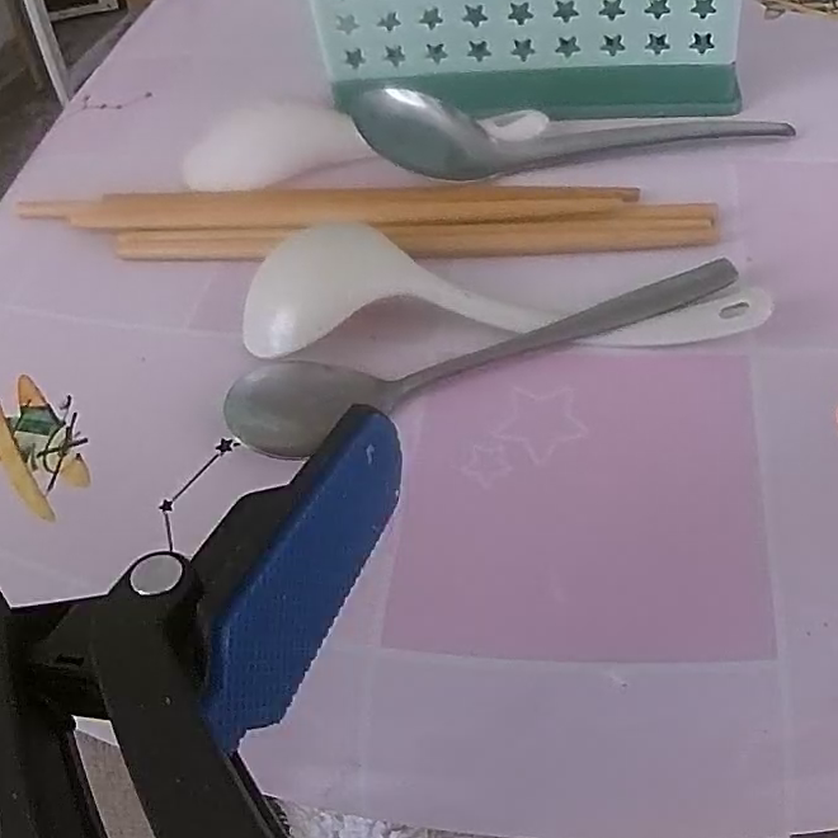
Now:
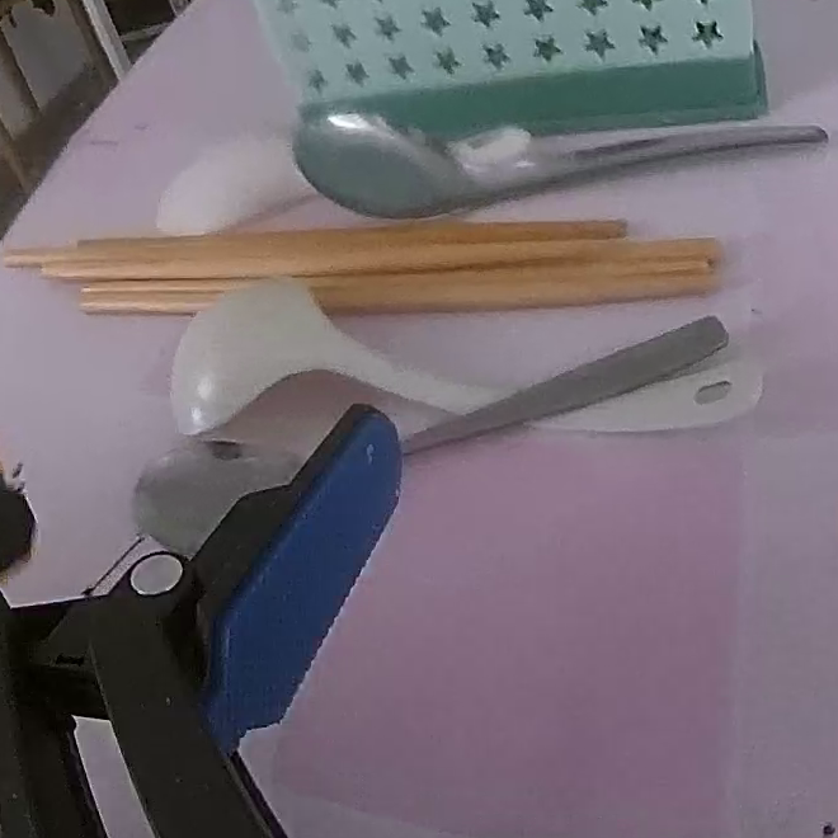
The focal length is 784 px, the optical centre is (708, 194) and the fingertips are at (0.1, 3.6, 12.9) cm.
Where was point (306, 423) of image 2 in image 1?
[381, 346]
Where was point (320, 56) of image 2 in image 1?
[362, 38]
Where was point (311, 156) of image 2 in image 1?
[369, 122]
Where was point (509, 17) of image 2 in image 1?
[540, 17]
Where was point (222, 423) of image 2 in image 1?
[305, 346]
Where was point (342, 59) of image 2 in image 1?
[382, 41]
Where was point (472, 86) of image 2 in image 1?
[498, 73]
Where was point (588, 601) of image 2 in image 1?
[646, 469]
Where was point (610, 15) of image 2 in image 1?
[624, 22]
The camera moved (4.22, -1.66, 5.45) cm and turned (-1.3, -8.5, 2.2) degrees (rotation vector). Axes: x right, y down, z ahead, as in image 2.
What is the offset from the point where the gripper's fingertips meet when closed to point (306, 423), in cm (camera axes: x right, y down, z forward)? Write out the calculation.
Same point in image 1: (381, 346)
Lens distortion: too large to triangulate
Depth ≈ 18.6 cm
Right of the camera ≈ -10.9 cm
Down from the camera ≈ 6.2 cm
Offset = (right, down, depth) - fingertips = (-10.9, 6.2, 18.6) - (0.1, 3.6, 12.9) = (-11.0, 2.6, 5.7) cm
Between the fingers? no
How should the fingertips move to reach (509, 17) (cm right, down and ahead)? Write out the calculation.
Same point in image 1: (540, 17)
Lens distortion: small
Without the rotation = (540, 17) rotated by (1.3, 8.5, -2.2) degrees = (651, 6)
Parallax in x = 651 - 509 = 142 px
Pixels from centre = 651 - 708 = -57 px
Depth = (focal length · move right - pixels from centre · move ahead) / parallax = (784 · 4.22 - (-57) · 5.45) / 142 = (3308.48 - (-310.65)) / 142 = 3619.13 / 142 = 25.5 cm
Right of the camera ≈ -6.7 cm
Down from the camera ≈ -6.0 cm
Offset = (right, down, depth) - fingertips = (-6.7, -6.0, 25.5) - (0.1, 3.6, 12.9) = (-6.8, -9.6, 12.6) cm
Between the fingers? no
